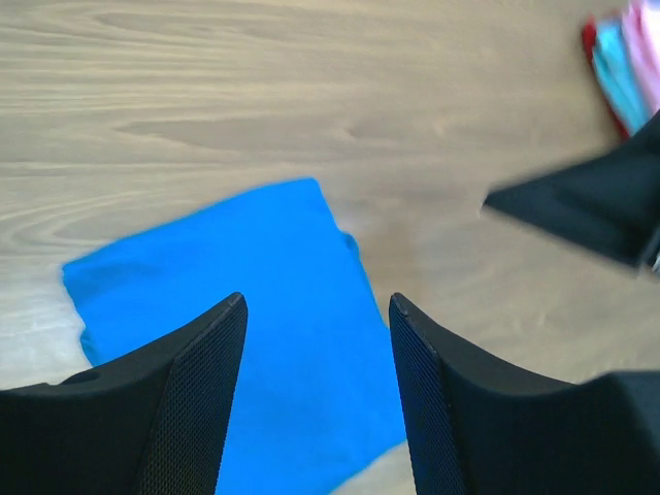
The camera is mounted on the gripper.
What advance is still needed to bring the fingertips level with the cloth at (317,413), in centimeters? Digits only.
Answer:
2
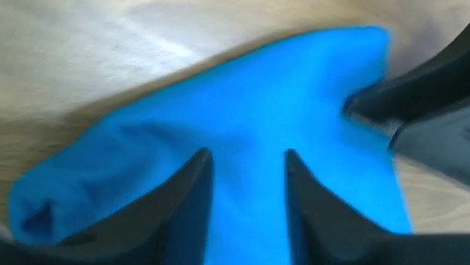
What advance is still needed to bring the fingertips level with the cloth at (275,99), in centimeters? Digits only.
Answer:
5
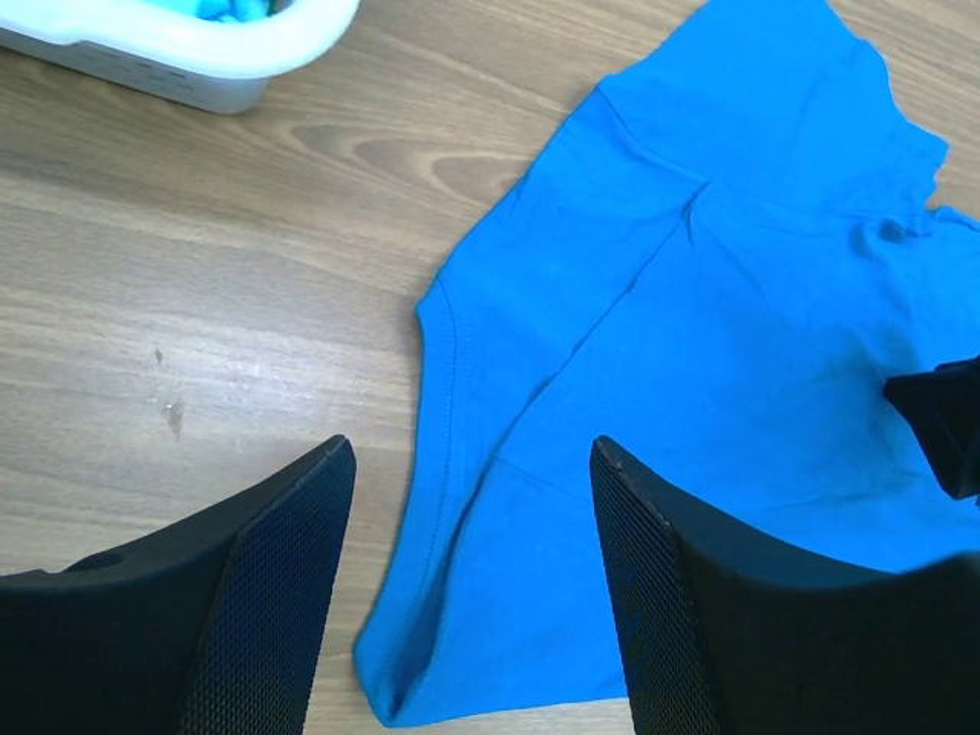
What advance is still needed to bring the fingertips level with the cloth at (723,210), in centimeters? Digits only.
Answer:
19
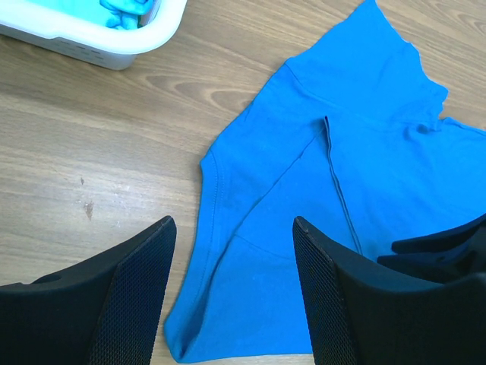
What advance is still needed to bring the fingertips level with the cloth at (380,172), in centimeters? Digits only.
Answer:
16
